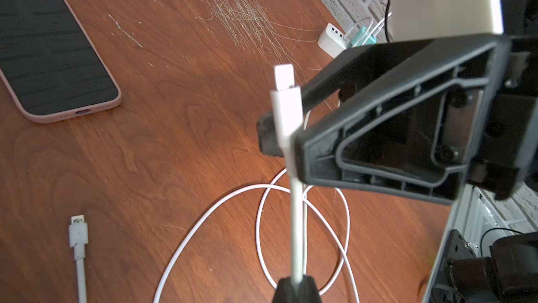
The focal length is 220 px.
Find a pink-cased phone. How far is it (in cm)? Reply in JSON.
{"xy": [93, 107], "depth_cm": 21.7}
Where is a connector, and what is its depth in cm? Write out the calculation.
Location: (77, 229)
Edge pixels: (77, 215), (80, 258)
Apparent span = √((80 - 77)² + (258 - 215)²) = 43 px
Physical span ≈ 3.3 cm
Distance from the camera = focal length · physical span / apparent span = 220 · 3.3 / 43 = 16.9 cm
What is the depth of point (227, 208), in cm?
24.8
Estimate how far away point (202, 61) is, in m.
0.313
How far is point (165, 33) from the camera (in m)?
0.302
